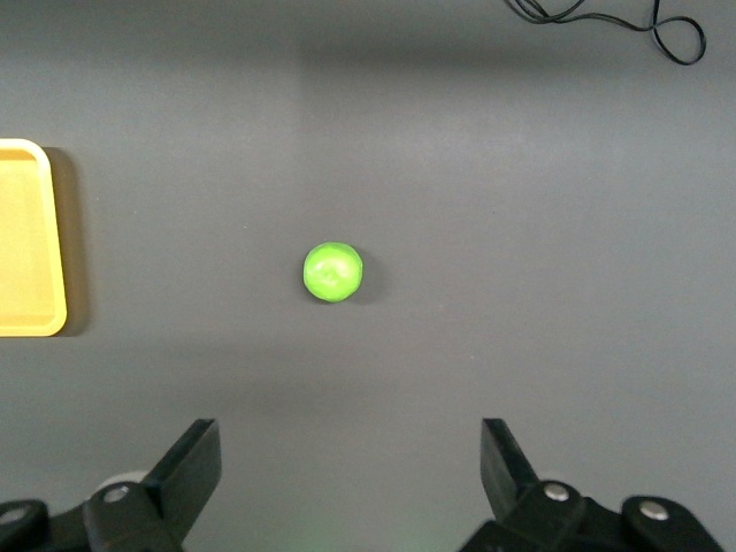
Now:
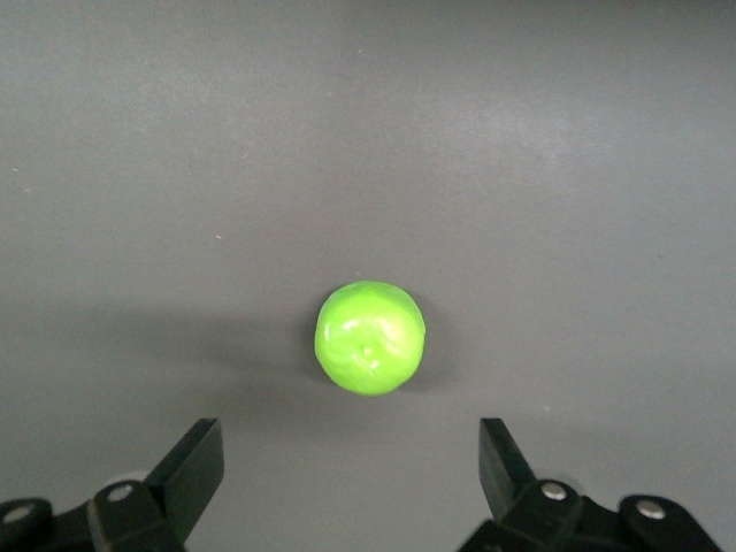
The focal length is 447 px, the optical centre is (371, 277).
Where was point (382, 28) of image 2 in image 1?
[323, 102]
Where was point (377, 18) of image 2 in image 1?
[320, 97]
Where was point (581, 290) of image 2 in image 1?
[451, 236]
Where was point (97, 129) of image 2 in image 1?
[172, 173]
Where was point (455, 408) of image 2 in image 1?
[389, 311]
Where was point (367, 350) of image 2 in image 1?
[329, 275]
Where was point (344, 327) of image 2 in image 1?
[317, 266]
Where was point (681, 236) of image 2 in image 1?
[504, 200]
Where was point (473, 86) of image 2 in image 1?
[377, 129]
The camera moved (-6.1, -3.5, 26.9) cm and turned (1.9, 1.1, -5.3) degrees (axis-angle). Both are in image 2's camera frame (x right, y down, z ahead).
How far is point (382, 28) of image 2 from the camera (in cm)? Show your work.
Match in image 1: (323, 102)
Lens distortion: small
Without the rotation = (323, 102) rotated by (-1.9, -1.1, 5.3) degrees = (330, 115)
Disparity in y = 115 - 28 = 87 px
Pixels from centre = 115 - 277 = -162 px
Depth = (focal length · move down - pixels from centre · move ahead) / disparity = (447 · (-3.5) - (-162) · 26.9) / 87 = (-1564.5 - (-4357.8)) / 87 = 2793.3 / 87 = 32.1 cm
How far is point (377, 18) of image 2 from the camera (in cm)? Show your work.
Match in image 1: (320, 97)
Lens distortion: small
Without the rotation = (320, 97) rotated by (-1.9, -1.1, 5.3) degrees = (328, 109)
Disparity in y = 109 - 18 = 91 px
Pixels from centre = 109 - 277 = -168 px
Depth = (focal length · move down - pixels from centre · move ahead) / disparity = (447 · (-3.5) - (-168) · 26.9) / 91 = (-1564.5 - (-4519.2)) / 91 = 2954.7 / 91 = 32.5 cm
